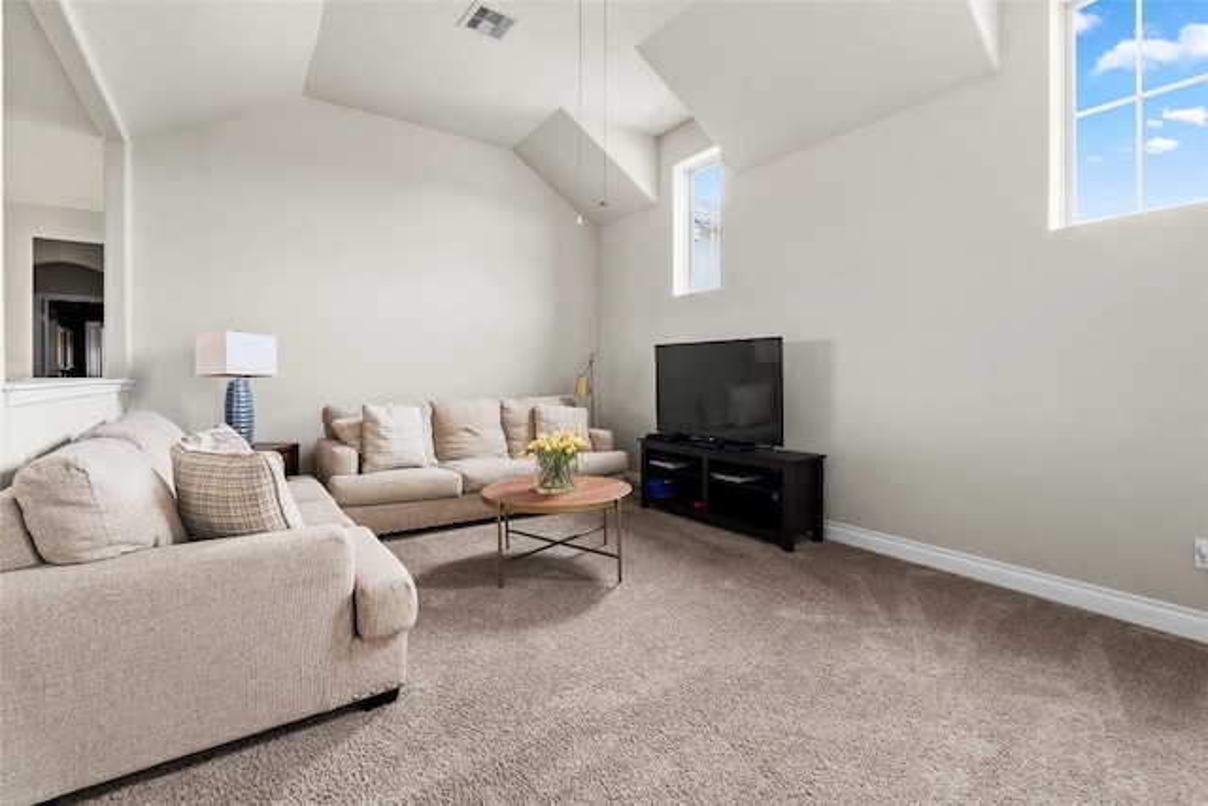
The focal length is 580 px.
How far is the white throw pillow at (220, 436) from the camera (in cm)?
275.8
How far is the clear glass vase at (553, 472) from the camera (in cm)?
302.9
